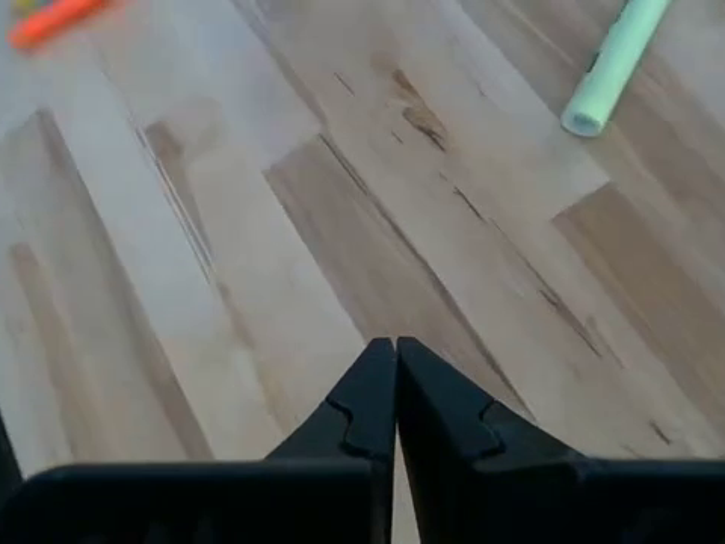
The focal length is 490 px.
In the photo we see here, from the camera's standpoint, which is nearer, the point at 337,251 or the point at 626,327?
the point at 626,327

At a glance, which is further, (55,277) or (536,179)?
(55,277)

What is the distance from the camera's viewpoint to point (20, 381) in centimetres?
24.9

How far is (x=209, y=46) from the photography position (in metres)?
0.27

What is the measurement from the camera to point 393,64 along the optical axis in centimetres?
25.1

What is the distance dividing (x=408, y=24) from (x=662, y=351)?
196 mm

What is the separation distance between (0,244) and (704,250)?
353 mm

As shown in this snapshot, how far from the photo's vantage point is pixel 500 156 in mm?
231

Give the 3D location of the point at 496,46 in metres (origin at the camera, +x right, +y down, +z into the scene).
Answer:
(0.066, -0.112, 0.243)

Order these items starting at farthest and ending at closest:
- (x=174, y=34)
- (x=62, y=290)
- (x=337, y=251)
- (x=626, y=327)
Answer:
(x=174, y=34)
(x=62, y=290)
(x=337, y=251)
(x=626, y=327)

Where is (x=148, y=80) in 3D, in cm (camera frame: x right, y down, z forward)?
(-12.2, -10.9, 27.6)

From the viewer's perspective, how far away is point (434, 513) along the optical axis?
0.07m

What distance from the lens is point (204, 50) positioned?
0.896 feet

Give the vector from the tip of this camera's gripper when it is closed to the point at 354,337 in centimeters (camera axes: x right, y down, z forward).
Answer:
(-1.2, 1.1, 11.5)

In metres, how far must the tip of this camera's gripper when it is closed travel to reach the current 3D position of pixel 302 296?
0.13

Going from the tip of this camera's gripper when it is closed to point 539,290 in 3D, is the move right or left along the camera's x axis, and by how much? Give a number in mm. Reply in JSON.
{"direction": "right", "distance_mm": 69}

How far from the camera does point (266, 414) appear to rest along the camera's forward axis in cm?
22.4

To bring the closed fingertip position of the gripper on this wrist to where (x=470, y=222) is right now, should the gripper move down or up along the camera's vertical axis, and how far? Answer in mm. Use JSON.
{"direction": "up", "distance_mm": 41}

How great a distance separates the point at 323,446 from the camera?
61 mm

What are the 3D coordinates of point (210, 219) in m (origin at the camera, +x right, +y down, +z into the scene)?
(-0.078, -0.027, 0.250)

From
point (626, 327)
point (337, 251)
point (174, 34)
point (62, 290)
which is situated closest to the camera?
point (626, 327)

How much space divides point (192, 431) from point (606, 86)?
243 millimetres

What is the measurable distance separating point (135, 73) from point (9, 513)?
0.972 ft

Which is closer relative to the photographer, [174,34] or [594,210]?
[594,210]

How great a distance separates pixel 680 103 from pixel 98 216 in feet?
0.96

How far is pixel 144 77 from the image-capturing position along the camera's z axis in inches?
10.89

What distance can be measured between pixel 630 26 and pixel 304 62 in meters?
0.16
